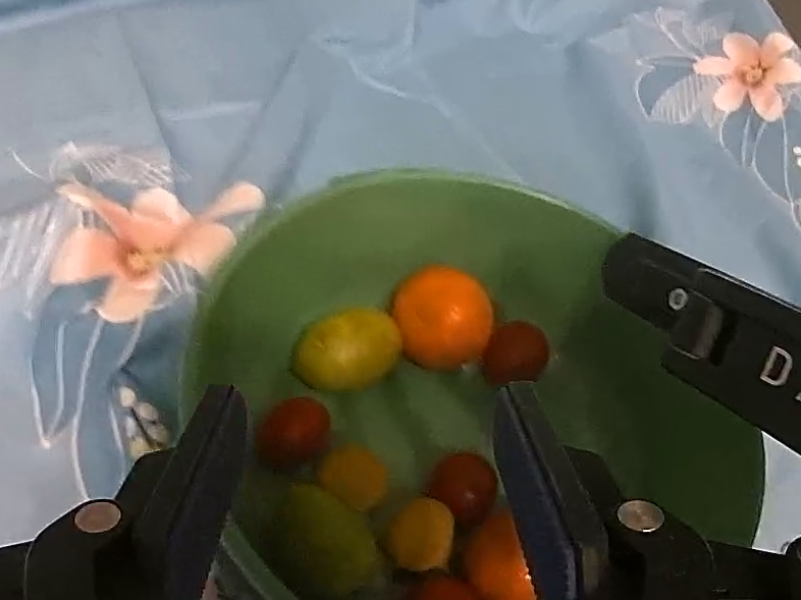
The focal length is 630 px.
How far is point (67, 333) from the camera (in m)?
0.23
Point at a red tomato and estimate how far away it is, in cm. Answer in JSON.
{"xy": [462, 481], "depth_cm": 22.1}
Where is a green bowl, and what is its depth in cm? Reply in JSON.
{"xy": [337, 251], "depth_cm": 25.3}
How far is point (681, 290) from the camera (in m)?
0.14
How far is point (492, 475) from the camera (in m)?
0.23
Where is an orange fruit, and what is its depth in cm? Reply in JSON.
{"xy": [444, 311], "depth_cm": 26.2}
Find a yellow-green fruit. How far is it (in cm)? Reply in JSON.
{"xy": [349, 347], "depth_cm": 24.9}
